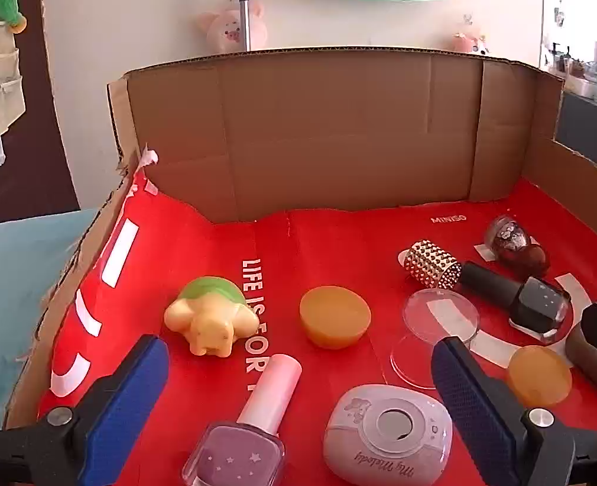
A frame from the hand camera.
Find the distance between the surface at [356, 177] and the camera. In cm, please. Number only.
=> 29.6
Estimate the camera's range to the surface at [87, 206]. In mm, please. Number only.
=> 1250
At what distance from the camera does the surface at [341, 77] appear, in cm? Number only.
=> 24.8
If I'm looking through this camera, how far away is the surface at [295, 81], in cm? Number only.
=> 24.6
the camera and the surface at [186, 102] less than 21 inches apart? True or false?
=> True
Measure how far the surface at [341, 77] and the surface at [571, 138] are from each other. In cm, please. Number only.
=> 125.2
